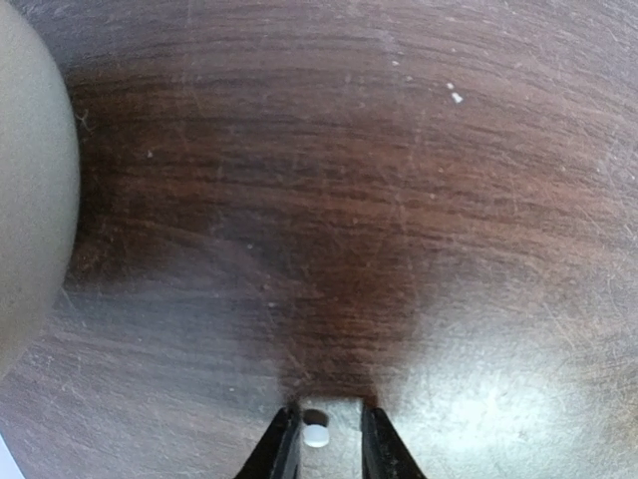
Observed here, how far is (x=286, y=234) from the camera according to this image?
0.08m

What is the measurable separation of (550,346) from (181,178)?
0.12 m

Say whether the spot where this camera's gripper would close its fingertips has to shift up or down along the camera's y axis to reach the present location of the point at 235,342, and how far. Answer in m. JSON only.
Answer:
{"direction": "up", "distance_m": 0.026}

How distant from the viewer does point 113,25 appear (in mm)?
73

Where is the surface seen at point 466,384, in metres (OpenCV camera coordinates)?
(0.041, 0.040, 0.090)

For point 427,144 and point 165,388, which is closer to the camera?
point 427,144

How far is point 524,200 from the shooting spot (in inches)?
3.06

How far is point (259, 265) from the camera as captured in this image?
86 millimetres

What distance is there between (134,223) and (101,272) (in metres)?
0.02

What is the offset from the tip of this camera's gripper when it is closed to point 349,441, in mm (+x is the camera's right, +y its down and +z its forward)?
(6, 9, 4)

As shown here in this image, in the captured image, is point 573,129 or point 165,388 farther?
point 165,388

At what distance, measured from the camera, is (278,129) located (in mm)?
78

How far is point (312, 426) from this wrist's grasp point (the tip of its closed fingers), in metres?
0.006

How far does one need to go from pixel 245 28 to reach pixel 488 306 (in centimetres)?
9.9

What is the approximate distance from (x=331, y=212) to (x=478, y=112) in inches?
1.79

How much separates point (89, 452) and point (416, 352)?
6.11 inches

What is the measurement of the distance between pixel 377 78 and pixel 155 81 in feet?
0.20

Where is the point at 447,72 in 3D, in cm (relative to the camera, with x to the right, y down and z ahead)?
(3.0, -4.4, 7.3)

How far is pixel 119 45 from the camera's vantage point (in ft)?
0.25

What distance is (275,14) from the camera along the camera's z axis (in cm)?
7.2

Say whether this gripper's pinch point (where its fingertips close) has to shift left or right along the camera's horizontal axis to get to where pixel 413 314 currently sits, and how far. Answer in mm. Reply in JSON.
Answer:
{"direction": "right", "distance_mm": 21}

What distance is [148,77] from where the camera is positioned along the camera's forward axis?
77mm

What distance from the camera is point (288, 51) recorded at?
0.07 metres

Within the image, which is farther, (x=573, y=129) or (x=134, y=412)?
(x=134, y=412)

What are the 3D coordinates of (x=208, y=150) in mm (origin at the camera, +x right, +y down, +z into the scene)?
(-31, -26, 80)
